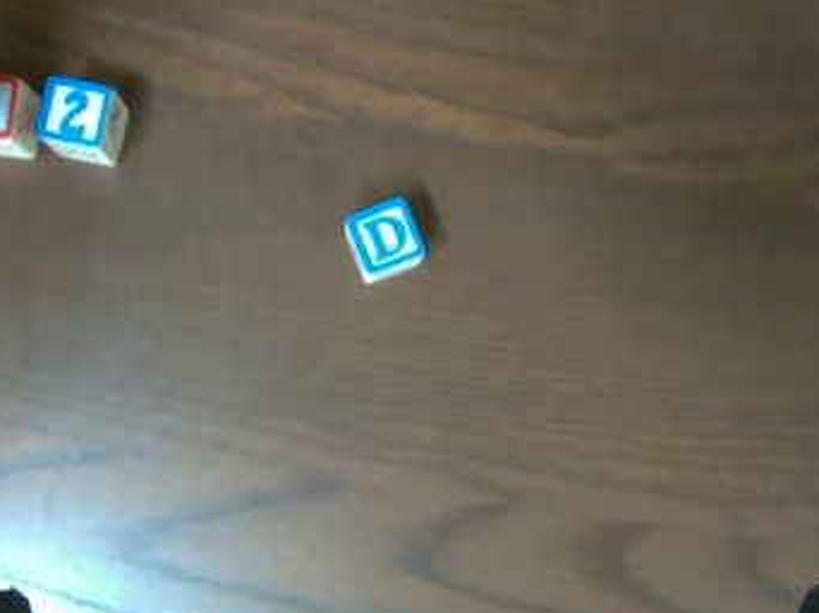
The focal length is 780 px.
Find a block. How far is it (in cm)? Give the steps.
Pixel: (85, 116)
Edge pixels: (75, 159), (91, 82)
Size in the image = √((91 - 75)² + (159 - 82)²) = 79 px
Real size ≈ 3.6 cm
Depth = focal length · real size / size in the image = 780 · 3.6 / 79 = 35.5 cm
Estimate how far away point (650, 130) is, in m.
0.41
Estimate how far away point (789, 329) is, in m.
0.41
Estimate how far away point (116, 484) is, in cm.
37.8
